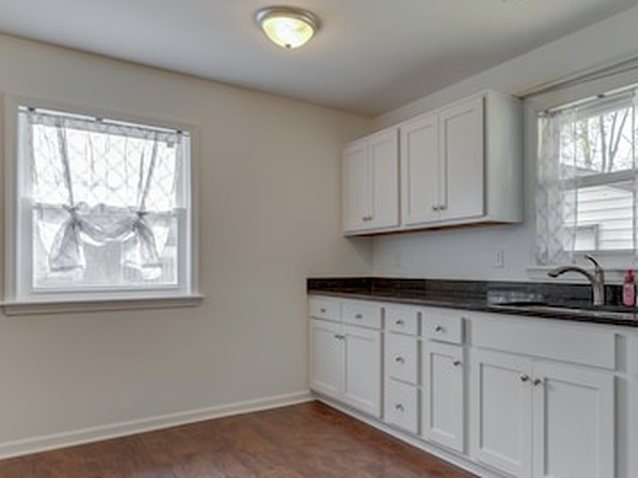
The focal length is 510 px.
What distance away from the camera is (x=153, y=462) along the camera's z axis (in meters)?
2.97

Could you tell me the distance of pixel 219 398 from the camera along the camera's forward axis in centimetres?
377

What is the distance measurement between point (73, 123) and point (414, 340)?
2.49 meters

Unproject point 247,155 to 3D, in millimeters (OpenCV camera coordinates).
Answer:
(-488, -609, 4001)

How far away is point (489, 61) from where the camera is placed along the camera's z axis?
3.19 meters

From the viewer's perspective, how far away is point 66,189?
350cm

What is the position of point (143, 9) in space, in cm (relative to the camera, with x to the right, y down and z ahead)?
(-86, -116, 291)

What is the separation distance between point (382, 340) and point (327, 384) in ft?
2.72

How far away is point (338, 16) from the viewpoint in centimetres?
280

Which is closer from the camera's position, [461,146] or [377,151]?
[461,146]

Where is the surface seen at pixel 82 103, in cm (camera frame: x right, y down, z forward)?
(-139, -81, 351)

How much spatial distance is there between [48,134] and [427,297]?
2.53 metres

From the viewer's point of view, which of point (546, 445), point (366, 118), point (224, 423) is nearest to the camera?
point (546, 445)

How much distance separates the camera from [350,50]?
320cm

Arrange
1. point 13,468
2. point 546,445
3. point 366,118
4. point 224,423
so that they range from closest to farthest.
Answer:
1. point 546,445
2. point 13,468
3. point 224,423
4. point 366,118

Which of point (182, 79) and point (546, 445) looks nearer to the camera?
point (546, 445)

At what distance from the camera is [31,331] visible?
3.33m

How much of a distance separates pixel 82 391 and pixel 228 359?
89 cm

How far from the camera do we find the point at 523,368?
2.14m

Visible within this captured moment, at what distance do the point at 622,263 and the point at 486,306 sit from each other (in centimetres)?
79

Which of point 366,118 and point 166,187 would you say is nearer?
point 166,187

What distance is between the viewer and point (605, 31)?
254 centimetres

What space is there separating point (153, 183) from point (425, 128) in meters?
1.87
